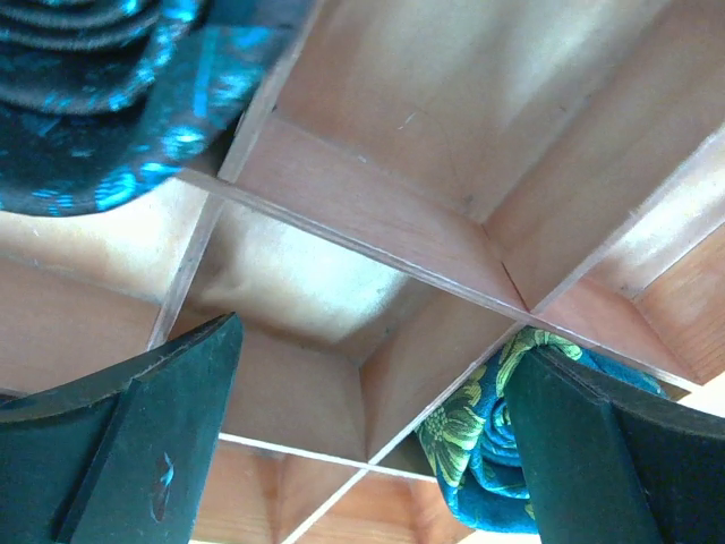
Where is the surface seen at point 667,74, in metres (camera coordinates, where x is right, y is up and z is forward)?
(0.075, 0.051, 0.110)

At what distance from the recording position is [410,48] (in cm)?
11.7

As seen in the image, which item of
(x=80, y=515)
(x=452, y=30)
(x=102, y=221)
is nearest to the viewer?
(x=80, y=515)

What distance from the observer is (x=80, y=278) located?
0.486 ft

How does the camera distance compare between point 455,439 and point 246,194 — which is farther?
point 455,439

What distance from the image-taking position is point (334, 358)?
0.181 m

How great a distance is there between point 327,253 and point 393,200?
3.5cm

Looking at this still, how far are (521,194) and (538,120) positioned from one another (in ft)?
0.072

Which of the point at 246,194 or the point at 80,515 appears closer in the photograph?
the point at 80,515

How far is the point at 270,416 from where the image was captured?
150mm

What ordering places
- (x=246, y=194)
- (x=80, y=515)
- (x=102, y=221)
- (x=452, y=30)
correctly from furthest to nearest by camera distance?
1. (x=102, y=221)
2. (x=452, y=30)
3. (x=246, y=194)
4. (x=80, y=515)

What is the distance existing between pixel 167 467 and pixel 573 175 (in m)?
0.127

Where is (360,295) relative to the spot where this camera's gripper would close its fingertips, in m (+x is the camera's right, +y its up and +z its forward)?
(-0.002, 0.011, 0.014)

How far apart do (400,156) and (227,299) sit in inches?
3.10

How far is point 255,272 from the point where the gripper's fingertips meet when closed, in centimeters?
4.3

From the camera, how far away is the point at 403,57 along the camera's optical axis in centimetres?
11.9

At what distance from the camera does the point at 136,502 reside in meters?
0.086

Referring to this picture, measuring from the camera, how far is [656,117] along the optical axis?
0.357 ft

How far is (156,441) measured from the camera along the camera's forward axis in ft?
0.307

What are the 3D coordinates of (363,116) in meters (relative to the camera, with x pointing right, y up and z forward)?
(-0.002, 0.046, 0.126)

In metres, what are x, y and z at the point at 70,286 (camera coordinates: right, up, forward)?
(-0.100, -0.003, 0.146)

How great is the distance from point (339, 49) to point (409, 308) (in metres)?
0.093

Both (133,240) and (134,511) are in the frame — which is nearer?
(134,511)

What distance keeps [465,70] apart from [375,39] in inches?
1.05

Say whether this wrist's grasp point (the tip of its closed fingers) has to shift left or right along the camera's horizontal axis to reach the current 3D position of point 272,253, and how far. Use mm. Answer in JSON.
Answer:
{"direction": "left", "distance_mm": 32}

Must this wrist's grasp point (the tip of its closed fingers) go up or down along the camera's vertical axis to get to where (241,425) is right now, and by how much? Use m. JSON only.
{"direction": "down", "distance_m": 0.030}

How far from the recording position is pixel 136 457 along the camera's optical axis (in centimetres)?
8.5
